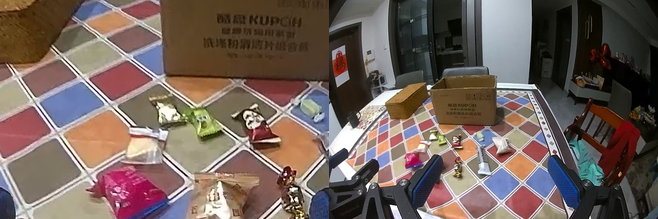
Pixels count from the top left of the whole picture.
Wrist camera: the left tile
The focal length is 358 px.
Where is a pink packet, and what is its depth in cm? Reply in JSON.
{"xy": [129, 193], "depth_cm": 29.4}
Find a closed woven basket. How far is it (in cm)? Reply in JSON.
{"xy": [18, 7], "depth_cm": 47.2}
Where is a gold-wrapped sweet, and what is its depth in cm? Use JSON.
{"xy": [168, 110], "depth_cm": 40.8}
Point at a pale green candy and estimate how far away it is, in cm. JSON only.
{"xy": [310, 107], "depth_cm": 39.7}
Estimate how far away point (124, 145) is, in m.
0.381
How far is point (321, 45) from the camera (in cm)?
41.2
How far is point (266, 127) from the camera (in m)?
0.366
